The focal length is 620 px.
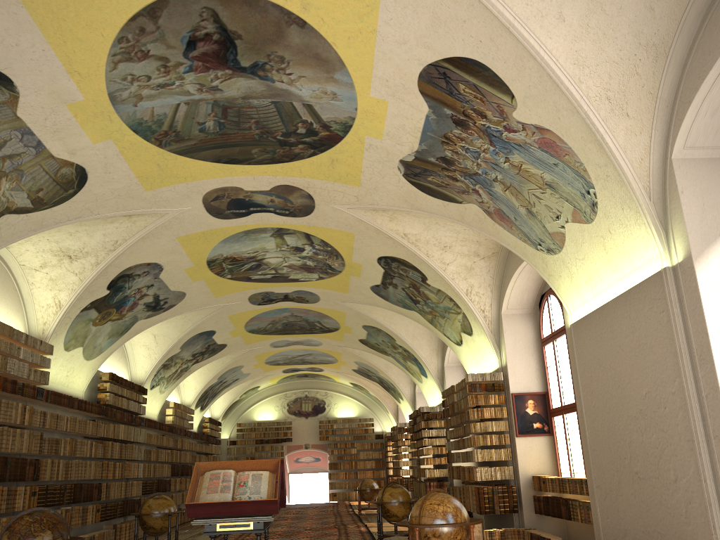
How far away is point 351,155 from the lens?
11.4 m

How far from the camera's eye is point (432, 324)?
18.6 metres

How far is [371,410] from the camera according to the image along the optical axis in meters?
39.7

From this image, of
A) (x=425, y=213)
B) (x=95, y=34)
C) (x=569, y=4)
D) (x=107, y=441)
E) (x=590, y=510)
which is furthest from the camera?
(x=107, y=441)

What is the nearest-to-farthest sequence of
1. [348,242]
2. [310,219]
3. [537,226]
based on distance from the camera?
[537,226] < [310,219] < [348,242]

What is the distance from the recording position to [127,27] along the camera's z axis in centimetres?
812

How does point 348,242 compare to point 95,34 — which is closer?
point 95,34

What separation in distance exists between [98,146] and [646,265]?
8.65 m

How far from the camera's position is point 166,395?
83.0ft

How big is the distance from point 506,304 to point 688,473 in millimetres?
7905

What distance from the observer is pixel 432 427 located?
22.0 m

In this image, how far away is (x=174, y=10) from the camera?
7.97 m

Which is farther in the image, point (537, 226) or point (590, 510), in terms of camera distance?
point (590, 510)

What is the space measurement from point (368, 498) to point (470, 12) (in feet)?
72.3

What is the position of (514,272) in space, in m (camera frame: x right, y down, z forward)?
(3.47, -0.23, 14.03)

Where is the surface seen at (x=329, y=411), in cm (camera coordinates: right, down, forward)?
(-194, 818, 3949)

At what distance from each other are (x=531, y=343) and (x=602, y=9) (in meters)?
9.30

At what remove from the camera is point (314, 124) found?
1054 cm

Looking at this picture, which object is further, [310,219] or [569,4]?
[310,219]

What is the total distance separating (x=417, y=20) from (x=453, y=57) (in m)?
0.71

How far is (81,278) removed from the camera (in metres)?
14.3

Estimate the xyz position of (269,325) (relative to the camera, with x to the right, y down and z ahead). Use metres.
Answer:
(-3.60, 1.70, 24.87)

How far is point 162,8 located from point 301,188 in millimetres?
5472
